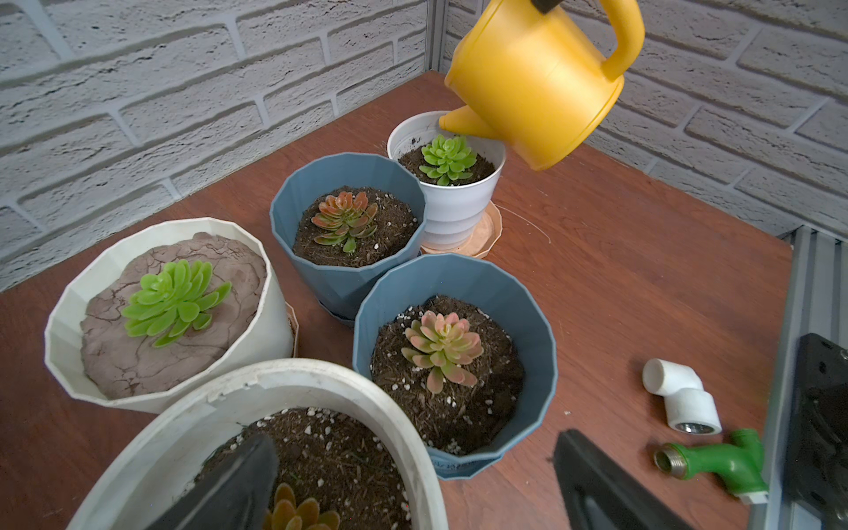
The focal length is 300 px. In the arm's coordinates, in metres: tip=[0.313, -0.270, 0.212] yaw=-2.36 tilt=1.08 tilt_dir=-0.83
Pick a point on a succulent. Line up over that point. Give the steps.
Succulent: at (172, 304)
Going straight down, the gripper lands at: (409, 461)
Error right in the picture ≈ -0.167 m
Error up in the picture ≈ 0.091 m
Picture right, in the arm's axes = (cos(yaw), sin(yaw)) = (cos(-2.36), sin(-2.36)) = (-0.710, -0.704)
Picture up, in the arm's axes = (-sin(yaw), cos(yaw)) = (0.704, -0.710)
Move = error right × picture right + error up × picture up = -0.167 × (-0.710, -0.704) + 0.091 × (0.704, -0.710) = (0.183, 0.053) m
Target = tip + move = (0.313, -0.270) + (0.183, 0.053) = (0.496, -0.217) m
Distance to move = √(0.183² + 0.053²) = 0.191 m
Already lined up (within 0.02 m)? 0.191 ≥ 0.02, so no
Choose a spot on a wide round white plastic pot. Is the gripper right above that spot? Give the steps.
Wide round white plastic pot: at (151, 473)
Going straight down, the gripper lands at: (409, 461)
Error right in the picture ≈ -0.133 m
Error up in the picture ≈ -0.003 m
Picture right, in the arm's axes = (cos(yaw), sin(yaw)) = (cos(-2.36), sin(-2.36)) = (-0.710, -0.704)
Picture up, in the arm's axes = (-sin(yaw), cos(yaw)) = (0.704, -0.710)
Move = error right × picture right + error up × picture up = -0.133 × (-0.710, -0.704) + (-0.003) × (0.704, -0.710) = (0.092, 0.096) m
Target = tip + move = (0.313, -0.270) + (0.092, 0.096) = (0.405, -0.174) m
Distance to move = √(0.092² + 0.096²) = 0.133 m
Lined up (within 0.02 m)? 0.133 ≥ 0.02, so no
